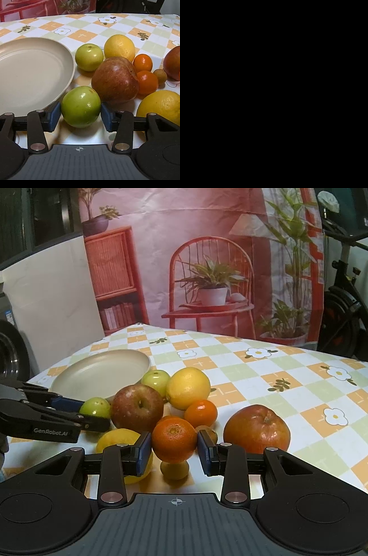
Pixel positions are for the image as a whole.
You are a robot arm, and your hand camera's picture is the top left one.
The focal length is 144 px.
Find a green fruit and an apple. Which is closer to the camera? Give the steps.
Green fruit: pixel (80, 107), depth ≈ 13.8 cm
Apple: pixel (115, 79), depth ≈ 16.0 cm
Comparison: 13.8 < 16.0
Closer to the camera: green fruit
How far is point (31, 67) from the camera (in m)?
0.248
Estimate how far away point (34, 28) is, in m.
0.388
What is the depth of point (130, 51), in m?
0.225
